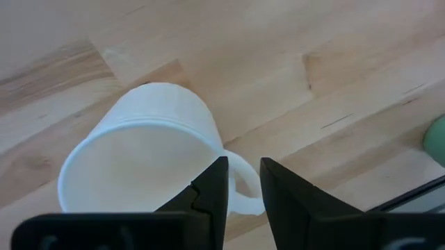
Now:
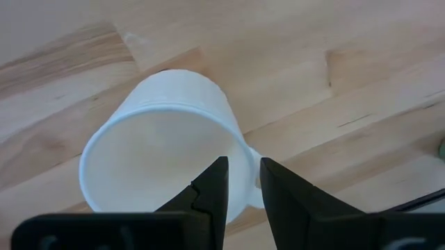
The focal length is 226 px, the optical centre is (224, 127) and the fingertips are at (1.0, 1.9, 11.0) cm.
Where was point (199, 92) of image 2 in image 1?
[179, 103]
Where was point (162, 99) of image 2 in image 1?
[143, 113]
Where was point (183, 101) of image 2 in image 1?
[163, 114]
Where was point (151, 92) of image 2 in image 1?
[131, 106]
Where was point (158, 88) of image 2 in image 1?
[139, 102]
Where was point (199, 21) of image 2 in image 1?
[176, 34]
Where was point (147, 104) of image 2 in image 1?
[127, 119]
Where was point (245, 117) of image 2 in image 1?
[229, 124]
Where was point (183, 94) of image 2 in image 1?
[162, 107]
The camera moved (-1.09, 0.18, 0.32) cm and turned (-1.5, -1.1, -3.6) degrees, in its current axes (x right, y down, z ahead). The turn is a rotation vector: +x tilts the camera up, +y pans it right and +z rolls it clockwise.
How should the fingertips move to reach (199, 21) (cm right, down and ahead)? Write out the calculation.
In image 1: (176, 34)
Lens distortion: small
With the camera's turn undone = (176, 34) rotated by (1.5, 1.1, 3.6) degrees = (186, 25)
Disparity in x = 186 - 199 = -13 px
Pixels from centre = 186 - 224 = -38 px
Depth = (focal length * move right - pixels from centre * move ahead) / disparity = (226 * (-1.09) - (-38) * 0.32) / (-13) = (-246.34 - (-12.16)) / (-13) = -234.18 / (-13) = 18.0 cm
Right of the camera = (x - centre x) * depth / focal length = (199 - 224) * 18.0 / 226 = -2.0 cm
Down from the camera = (y - centre y) * depth / focal length = (21 - 127) * 18.0 / 226 = -8.4 cm
From the fingertips = (right, down, depth) - fingertips = (-2.0, -8.4, 18.0) - (1.0, 1.9, 11.0) = (-3.0, -10.3, 7.0) cm
Between the fingers? no
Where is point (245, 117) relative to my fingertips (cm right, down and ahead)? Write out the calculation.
In image 1: (229, 124)
Lens distortion: small
With the camera's turn undone = (229, 124) rotated by (1.5, 1.1, 3.6) degrees = (234, 119)
Disparity in x = 234 - 245 = -11 px
Pixels from centre = 234 - 224 = 10 px
Depth = (focal length * move right - pixels from centre * move ahead) / disparity = (226 * (-1.09) - 10 * 0.32) / (-11) = (-246.34 - 3.2) / (-11) = -249.54 / (-11) = 22.7 cm
Right of the camera = (x - centre x) * depth / focal length = (245 - 224) * 22.7 / 226 = 2.1 cm
Down from the camera = (y - centre y) * depth / focal length = (117 - 127) * 22.7 / 226 = -1.0 cm
From the fingertips = (right, down, depth) - fingertips = (2.1, -1.0, 22.7) - (1.0, 1.9, 11.0) = (1.1, -2.9, 11.7) cm
Between the fingers? no
